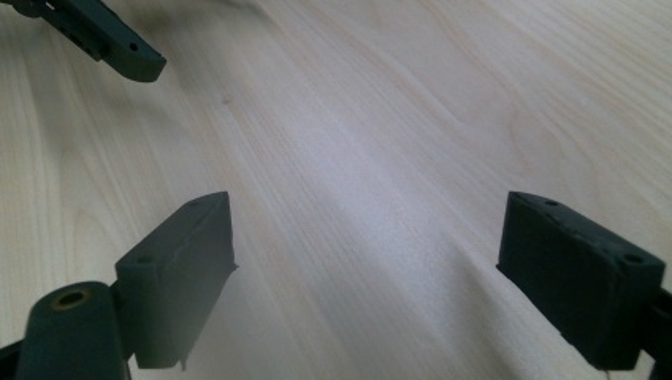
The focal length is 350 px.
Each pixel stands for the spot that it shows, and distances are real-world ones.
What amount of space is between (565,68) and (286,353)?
169 mm

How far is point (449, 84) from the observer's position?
0.159 meters

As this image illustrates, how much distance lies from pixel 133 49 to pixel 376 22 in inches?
4.59

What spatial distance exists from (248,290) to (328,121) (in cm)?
8.1

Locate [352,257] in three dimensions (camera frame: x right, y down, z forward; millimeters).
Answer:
(7, 25, 129)

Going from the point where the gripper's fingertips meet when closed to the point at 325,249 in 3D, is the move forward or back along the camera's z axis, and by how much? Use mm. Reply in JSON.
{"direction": "forward", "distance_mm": 19}

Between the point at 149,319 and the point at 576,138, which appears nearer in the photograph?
the point at 149,319

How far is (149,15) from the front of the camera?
0.206 metres

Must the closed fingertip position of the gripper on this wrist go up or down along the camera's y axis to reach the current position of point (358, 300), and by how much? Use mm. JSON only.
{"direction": "down", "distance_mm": 31}

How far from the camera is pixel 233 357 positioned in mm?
119

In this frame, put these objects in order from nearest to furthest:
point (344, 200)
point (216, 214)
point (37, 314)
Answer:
point (37, 314), point (216, 214), point (344, 200)

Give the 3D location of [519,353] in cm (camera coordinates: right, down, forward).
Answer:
(5.9, 5.2, 10.9)

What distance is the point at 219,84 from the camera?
175 mm

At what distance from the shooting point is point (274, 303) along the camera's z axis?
4.92 inches

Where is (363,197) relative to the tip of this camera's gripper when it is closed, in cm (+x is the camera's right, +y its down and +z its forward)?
(0.3, -0.6, 2.7)

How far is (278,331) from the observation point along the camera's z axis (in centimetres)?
12.1

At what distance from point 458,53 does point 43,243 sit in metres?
0.207

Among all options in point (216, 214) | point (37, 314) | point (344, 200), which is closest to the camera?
point (37, 314)

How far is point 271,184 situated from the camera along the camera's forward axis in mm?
146

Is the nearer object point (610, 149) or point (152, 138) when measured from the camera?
point (610, 149)

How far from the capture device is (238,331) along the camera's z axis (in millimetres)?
122

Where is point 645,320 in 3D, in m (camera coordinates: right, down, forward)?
(0.057, 0.024, 0.063)

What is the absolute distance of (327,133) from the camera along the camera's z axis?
0.506ft

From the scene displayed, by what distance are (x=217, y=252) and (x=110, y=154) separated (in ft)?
0.369

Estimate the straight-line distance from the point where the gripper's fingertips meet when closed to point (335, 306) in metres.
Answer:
0.035
